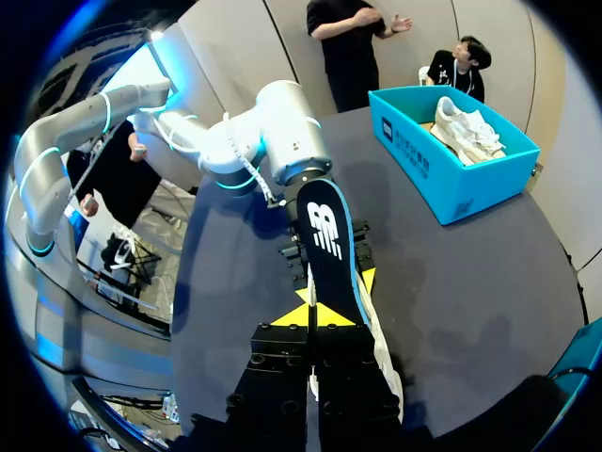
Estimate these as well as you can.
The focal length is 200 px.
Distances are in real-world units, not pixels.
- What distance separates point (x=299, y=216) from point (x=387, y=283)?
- 189 millimetres
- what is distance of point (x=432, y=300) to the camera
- 259 millimetres
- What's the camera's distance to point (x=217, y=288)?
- 385 millimetres
